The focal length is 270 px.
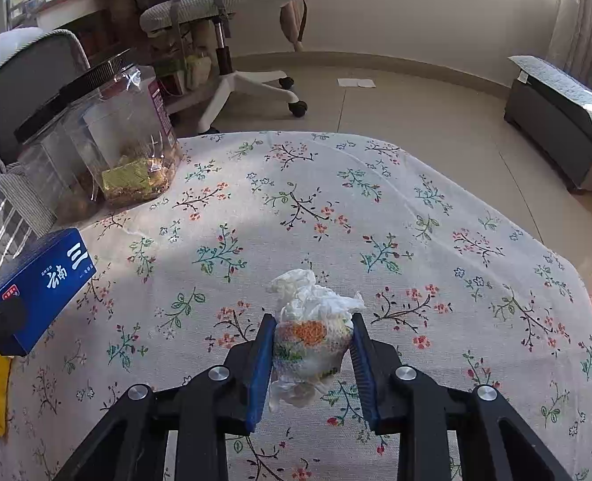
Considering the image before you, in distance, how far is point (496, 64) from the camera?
3.273 feet

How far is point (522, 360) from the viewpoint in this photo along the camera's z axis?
12.7 cm

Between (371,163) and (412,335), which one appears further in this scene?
(371,163)

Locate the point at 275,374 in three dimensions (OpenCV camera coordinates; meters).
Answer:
(-0.009, 0.053, 0.100)

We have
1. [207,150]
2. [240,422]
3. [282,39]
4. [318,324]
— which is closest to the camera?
[240,422]

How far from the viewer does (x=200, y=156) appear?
311 mm

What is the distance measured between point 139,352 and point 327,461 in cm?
14.8

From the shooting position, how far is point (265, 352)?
90 millimetres

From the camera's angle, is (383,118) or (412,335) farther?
(383,118)

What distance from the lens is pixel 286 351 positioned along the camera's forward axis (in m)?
0.098

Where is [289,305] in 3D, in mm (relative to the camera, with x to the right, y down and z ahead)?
(-3, 26, 108)

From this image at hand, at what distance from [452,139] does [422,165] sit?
67.9cm

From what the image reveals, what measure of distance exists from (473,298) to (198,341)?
20.0cm

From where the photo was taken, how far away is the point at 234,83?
34.53 inches

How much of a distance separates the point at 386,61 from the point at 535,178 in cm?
101.9

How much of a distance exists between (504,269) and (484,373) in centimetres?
9.8

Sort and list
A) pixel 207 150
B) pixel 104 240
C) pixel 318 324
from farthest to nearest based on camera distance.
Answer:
pixel 207 150
pixel 104 240
pixel 318 324

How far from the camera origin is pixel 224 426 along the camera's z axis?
0.061 meters

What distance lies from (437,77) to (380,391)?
1.674 m

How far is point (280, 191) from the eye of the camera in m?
0.253

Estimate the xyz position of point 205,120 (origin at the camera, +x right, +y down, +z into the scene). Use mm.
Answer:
(-296, -389, 797)

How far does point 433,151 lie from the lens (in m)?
0.733

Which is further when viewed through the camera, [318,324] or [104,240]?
[104,240]
